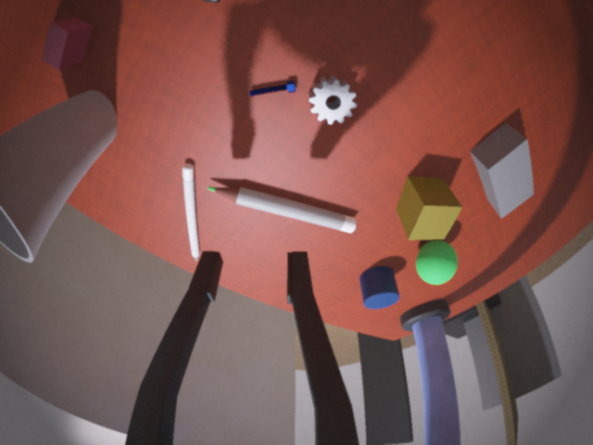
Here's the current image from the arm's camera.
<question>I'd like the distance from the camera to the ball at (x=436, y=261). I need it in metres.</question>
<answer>0.18 m</answer>
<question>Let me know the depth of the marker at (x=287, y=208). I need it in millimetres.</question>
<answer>164 mm</answer>
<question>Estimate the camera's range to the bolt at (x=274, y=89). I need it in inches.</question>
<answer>4 in</answer>
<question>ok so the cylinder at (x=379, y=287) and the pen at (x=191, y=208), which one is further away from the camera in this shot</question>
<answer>the cylinder</answer>
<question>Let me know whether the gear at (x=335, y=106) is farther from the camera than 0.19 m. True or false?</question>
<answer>false</answer>
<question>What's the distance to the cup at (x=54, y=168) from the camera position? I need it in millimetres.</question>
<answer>68 mm</answer>
